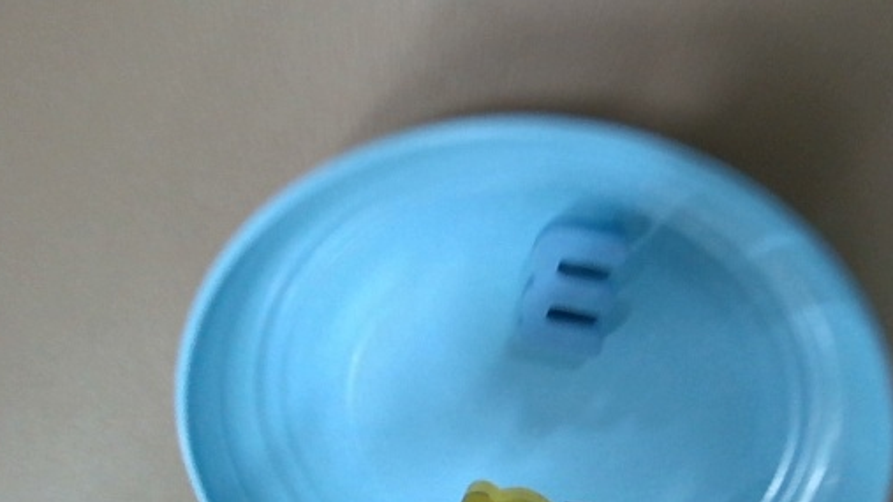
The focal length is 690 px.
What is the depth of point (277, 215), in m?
0.162
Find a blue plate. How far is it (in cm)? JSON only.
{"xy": [397, 342], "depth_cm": 20.2}
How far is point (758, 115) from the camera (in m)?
0.171
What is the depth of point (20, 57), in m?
0.175
